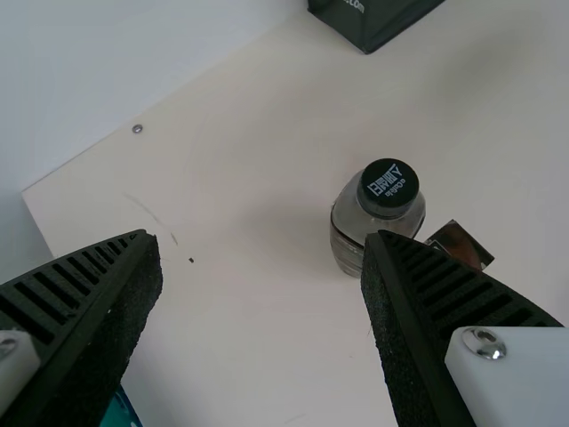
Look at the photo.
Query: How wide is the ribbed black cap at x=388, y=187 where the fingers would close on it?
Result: Best guess: 3.7 cm.
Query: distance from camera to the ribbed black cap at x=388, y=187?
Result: It's roughly 22.8 cm from the lens.
